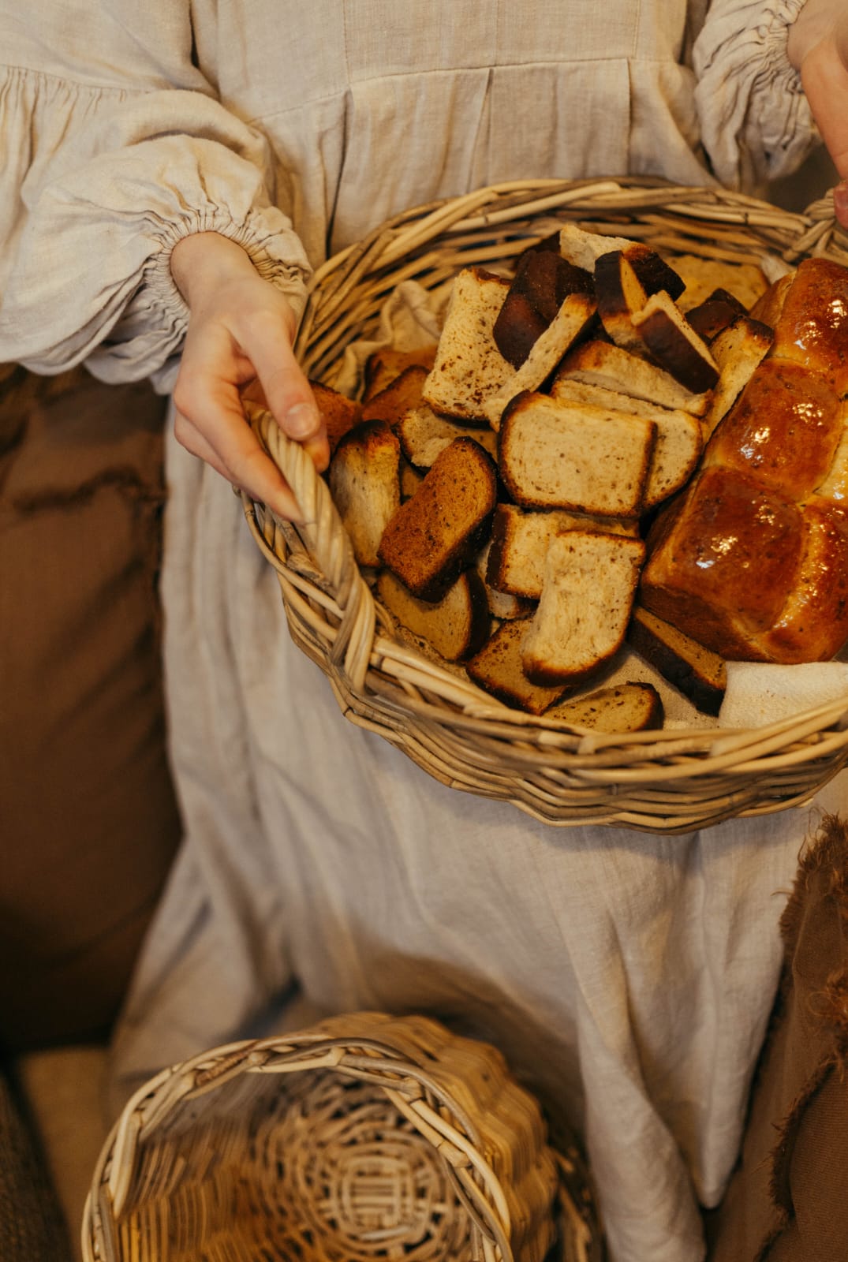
What's the real length of the burnt crust bread slice at 442,521, longest dimension in cm? A rough figure will do. Tell me briefly. -> Roughly 10cm at its longest.
I'm about to grab the burnt crust bread slice at 442,521. How wide is it in cm? A rough figure will do. Tell me briefly. -> About 5cm, judging by the image.
what is distance of the basket handle at 321,544 to the camera
(in cm) A rough figure will do. Tell me briefly. -> Roughly 66cm from the viewpoint.
